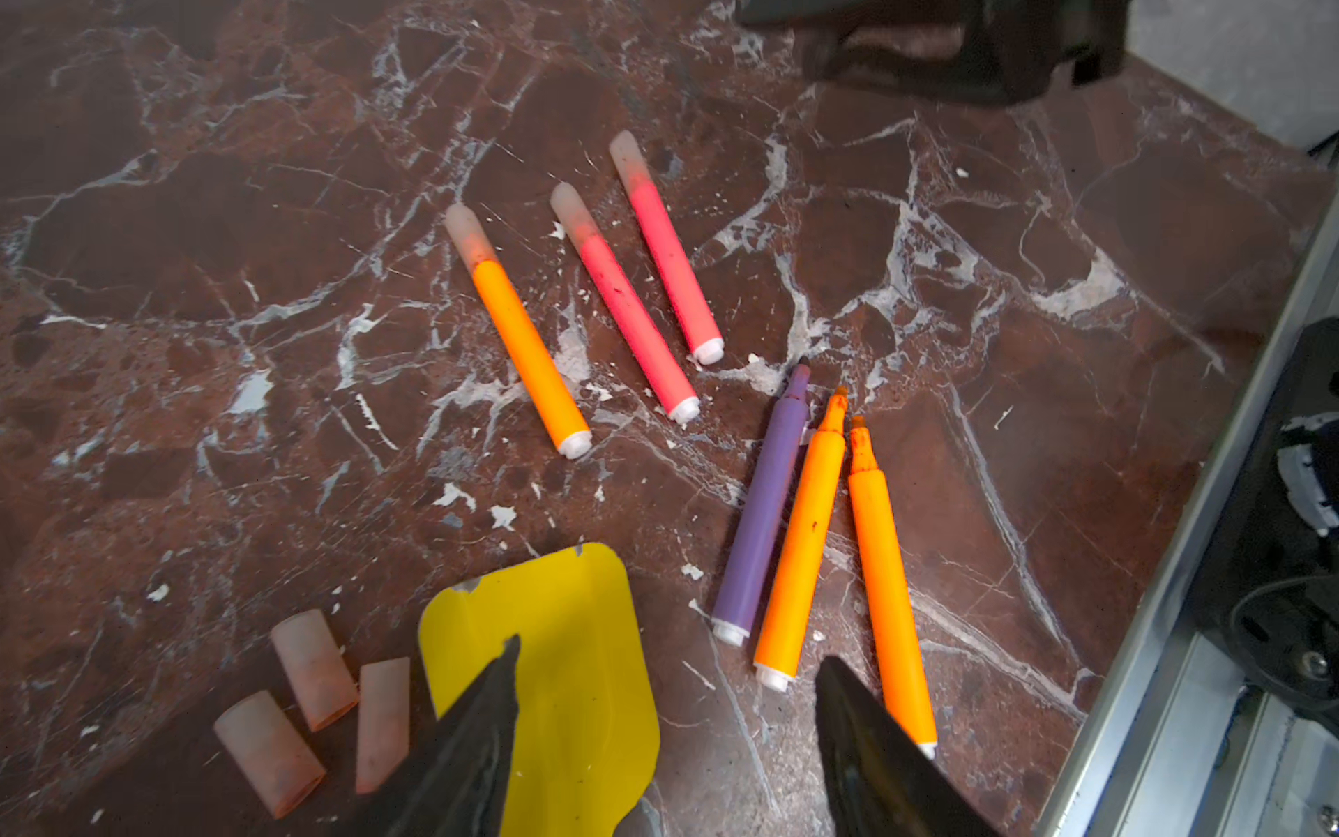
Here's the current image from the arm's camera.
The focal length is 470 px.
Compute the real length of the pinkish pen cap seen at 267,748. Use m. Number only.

0.038

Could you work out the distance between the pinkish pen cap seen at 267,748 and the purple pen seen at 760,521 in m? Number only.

0.186

